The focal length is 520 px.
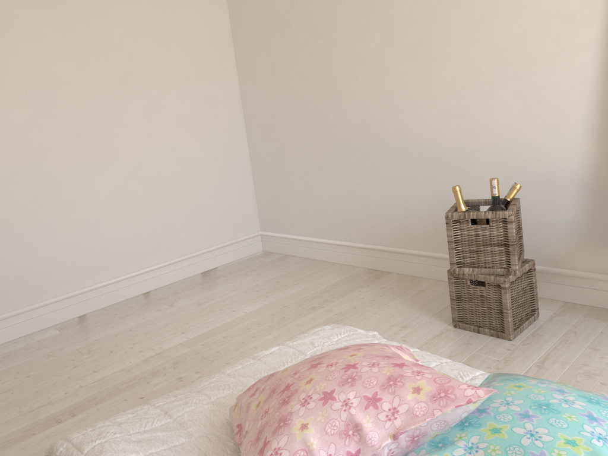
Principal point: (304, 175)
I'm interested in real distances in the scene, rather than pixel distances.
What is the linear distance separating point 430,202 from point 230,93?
1793mm

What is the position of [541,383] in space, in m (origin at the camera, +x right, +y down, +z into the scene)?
(0.33, 0.29, 0.73)

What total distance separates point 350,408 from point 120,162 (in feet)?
9.74

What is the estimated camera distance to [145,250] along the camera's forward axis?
3.48m

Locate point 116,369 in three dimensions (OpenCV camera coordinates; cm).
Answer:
(-86, 88, 239)

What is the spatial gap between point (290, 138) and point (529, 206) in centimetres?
171

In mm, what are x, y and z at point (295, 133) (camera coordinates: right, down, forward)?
(-56, -291, 3633)

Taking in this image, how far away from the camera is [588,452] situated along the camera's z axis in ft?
1.91

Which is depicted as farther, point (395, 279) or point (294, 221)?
point (294, 221)

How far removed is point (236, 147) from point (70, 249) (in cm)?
138

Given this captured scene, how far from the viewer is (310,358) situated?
85 cm

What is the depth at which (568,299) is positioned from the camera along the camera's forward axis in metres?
2.45

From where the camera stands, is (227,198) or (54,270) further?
(227,198)

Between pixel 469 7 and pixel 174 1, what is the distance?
2.05 meters

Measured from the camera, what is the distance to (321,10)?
10.7 feet

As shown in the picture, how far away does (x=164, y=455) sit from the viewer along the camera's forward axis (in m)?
0.84

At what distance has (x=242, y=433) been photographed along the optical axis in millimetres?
859

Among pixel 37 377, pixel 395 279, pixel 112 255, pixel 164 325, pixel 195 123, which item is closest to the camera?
pixel 37 377

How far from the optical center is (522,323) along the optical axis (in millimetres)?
2244

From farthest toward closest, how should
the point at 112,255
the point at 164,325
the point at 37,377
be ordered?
the point at 112,255, the point at 164,325, the point at 37,377

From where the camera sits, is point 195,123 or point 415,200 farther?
point 195,123

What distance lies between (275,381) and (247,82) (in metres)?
3.28

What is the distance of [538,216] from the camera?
2496mm
